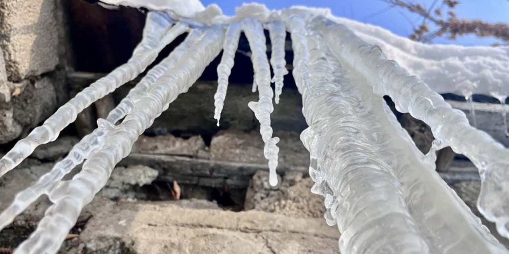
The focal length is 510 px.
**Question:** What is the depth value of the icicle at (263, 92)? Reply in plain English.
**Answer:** About 115cm.

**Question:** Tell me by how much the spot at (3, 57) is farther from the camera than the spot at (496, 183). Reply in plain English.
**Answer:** I'd say 54cm.

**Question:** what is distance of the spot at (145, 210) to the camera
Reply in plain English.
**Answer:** I'd say 147cm.

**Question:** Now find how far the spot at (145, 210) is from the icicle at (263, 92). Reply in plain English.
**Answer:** Around 56cm.

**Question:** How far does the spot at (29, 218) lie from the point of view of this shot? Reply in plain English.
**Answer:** It's about 140cm away.

